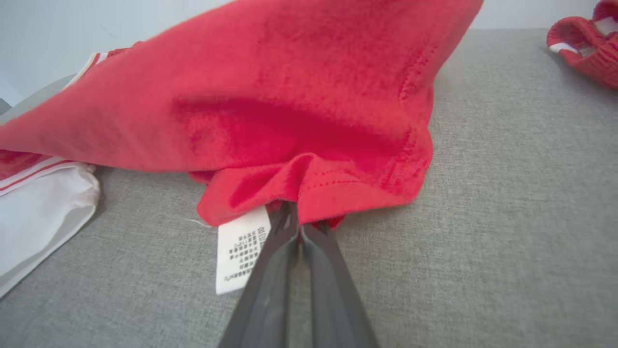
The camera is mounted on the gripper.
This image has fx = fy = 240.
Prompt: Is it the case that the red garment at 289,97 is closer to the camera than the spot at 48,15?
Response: Yes.

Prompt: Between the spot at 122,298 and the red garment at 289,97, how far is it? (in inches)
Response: 4.4

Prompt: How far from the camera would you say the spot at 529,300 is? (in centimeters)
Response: 7.8

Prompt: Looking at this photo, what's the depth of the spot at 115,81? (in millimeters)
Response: 95

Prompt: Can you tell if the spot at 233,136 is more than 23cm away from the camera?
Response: No.

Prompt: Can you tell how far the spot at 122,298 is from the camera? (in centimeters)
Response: 10.0

